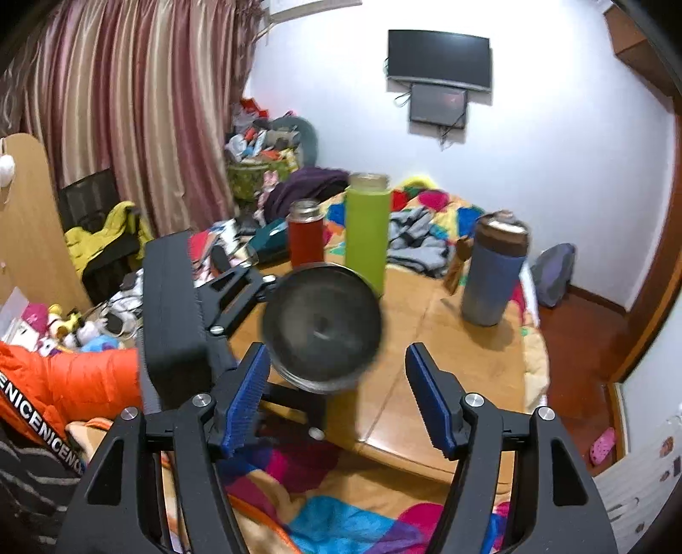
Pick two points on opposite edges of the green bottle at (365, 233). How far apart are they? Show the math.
Physical span ≈ 5.7 cm
Edge pixels: (345, 232), (387, 235)
Span in pixels = √((387 − 345)² + (235 − 232)²) = 42 px
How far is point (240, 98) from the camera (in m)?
1.86
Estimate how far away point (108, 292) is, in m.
1.25
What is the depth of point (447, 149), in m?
1.57
